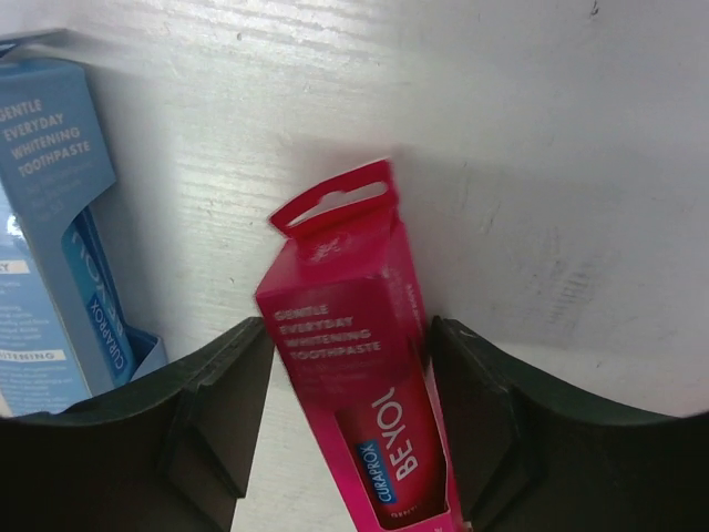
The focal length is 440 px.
Measured from the camera, pixel (603, 216) is 0.127 metres away.
In the real scene, pixel (201, 142) and pixel (628, 347) are separated by 0.155 metres, point to point.
The extra depth of pixel (277, 501) over pixel (628, 347) is 0.066 metres.
The estimated depth of pixel (120, 254) from the camera is 0.152 metres.
The photo places pixel (691, 206) at a depth of 0.123 metres.
A string stretched from pixel (603, 216) to pixel (501, 495) would measure 0.084 metres.
Measured from the camera, pixel (201, 142) is 0.130 metres away.
The camera is separated from pixel (501, 495) by 0.092 metres.
